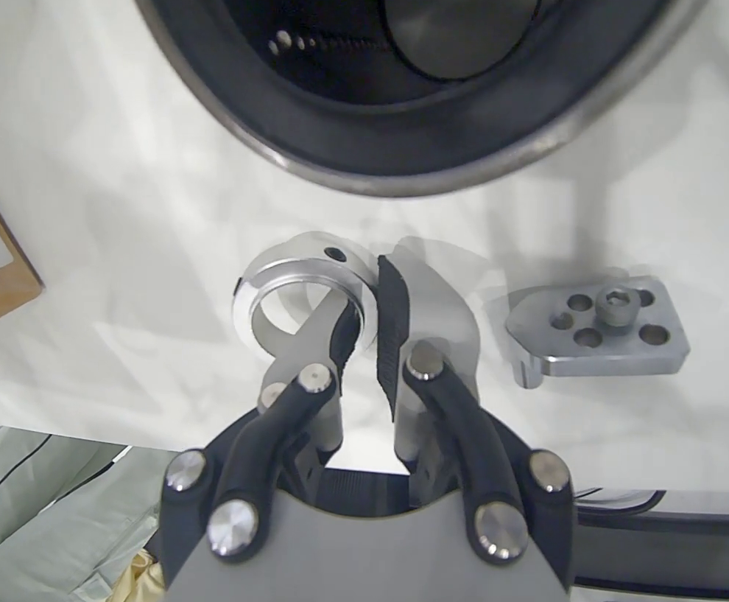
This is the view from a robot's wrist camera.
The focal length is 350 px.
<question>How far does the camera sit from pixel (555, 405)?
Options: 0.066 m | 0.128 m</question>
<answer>0.128 m</answer>
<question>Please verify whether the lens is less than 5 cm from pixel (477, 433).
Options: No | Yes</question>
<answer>No</answer>
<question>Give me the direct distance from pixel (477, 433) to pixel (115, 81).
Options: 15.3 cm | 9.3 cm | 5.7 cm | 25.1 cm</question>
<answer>15.3 cm</answer>
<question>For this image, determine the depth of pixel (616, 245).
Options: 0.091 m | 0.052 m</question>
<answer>0.091 m</answer>
